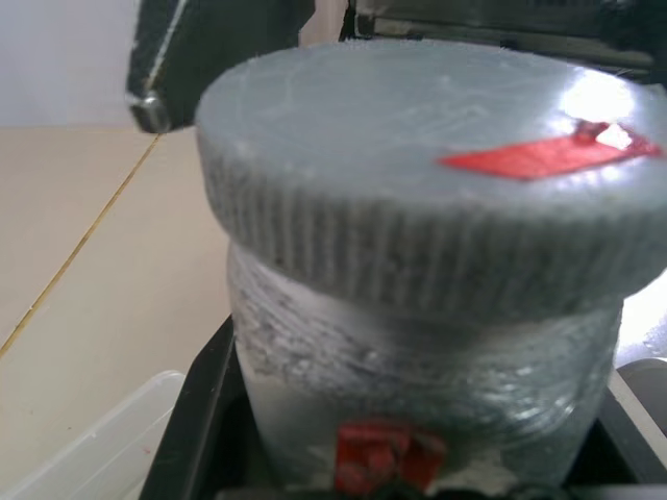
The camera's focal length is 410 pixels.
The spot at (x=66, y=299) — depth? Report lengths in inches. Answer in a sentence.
The spot at (x=66, y=299) appears at a camera distance of 12.8 inches.
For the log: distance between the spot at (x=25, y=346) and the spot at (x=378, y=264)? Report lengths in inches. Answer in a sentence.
The vector from the spot at (x=25, y=346) to the spot at (x=378, y=264) has a length of 13.2 inches.
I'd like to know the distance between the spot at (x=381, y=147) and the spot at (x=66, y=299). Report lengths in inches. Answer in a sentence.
The actual distance between the spot at (x=381, y=147) and the spot at (x=66, y=299) is close to 14.0 inches.
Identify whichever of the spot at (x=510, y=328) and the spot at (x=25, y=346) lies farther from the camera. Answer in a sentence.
In terms of distance to the camera, between the spot at (x=510, y=328) and the spot at (x=25, y=346) the larger belongs to the spot at (x=25, y=346).
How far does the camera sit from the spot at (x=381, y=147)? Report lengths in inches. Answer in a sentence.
The spot at (x=381, y=147) lies at roughly 2.0 inches from the camera.
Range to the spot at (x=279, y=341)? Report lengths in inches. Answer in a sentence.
Measured from the camera, the spot at (x=279, y=341) is 2.3 inches away.
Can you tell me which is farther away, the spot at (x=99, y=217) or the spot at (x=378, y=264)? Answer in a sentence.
Between the spot at (x=99, y=217) and the spot at (x=378, y=264), the object deeper in the scene is the spot at (x=99, y=217).
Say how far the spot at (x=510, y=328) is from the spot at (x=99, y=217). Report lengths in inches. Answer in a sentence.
From the spot at (x=510, y=328) to the spot at (x=99, y=217) it is 17.9 inches.
